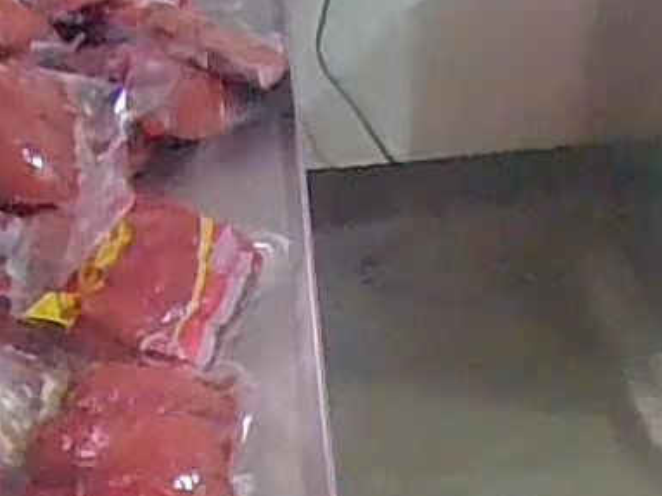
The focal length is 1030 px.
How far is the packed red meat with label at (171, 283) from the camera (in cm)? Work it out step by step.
Endpoints: (23, 316), (286, 240)
Real size ≈ 15.1 cm
Apparent size = √((286 - 23)² + (316 - 240)²) = 274 px
Depth = focal length · real size / apparent size = 1030 · 15.1 / 274 = 56.8 cm
